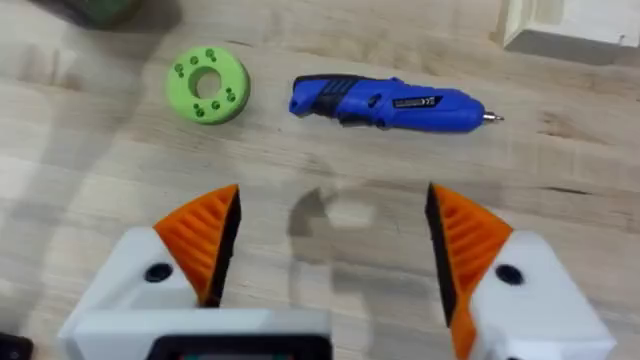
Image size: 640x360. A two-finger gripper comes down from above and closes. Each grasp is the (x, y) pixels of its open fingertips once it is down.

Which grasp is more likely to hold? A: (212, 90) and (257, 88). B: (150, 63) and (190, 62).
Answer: A

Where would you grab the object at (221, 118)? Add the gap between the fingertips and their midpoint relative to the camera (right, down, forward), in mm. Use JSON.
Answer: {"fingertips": [[210, 86], [212, 42]], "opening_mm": 52, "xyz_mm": [-131, -127, 423]}

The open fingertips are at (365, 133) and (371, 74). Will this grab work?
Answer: Yes

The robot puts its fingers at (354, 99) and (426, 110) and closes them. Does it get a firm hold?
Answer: No

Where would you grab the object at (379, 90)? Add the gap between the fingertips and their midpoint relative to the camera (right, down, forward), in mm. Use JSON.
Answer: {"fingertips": [[381, 139], [384, 70]], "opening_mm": 77, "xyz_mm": [64, -77, 402]}

